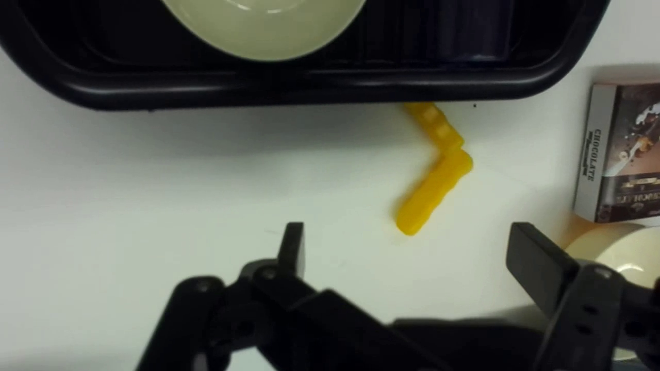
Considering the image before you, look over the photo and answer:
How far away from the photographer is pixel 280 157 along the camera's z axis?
18.7 centimetres

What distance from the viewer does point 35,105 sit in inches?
6.48

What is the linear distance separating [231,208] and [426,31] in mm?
124

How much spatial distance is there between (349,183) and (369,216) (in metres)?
0.022

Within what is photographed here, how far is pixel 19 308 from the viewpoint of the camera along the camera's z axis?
0.625ft

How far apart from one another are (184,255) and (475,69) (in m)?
0.165

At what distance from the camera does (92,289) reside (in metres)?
0.193

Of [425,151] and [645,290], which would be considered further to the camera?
[425,151]

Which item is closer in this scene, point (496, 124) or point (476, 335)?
point (476, 335)

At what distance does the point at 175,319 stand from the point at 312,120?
115 mm

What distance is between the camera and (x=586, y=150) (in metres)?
0.207

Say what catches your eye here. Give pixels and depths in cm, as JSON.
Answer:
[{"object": "pale bowl", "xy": [267, 31], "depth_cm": 15.1}, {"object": "black tray", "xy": [278, 93], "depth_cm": 15.1}, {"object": "chocolate box", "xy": [629, 155], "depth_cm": 19.5}]

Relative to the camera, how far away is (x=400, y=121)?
0.190 metres

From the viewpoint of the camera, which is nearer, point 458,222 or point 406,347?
point 406,347

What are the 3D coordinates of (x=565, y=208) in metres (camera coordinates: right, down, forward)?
(0.138, 0.013, 0.223)

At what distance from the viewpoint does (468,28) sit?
15.3cm

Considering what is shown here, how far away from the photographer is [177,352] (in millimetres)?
85

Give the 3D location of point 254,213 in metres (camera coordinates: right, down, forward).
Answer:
(-0.039, 0.014, 0.194)
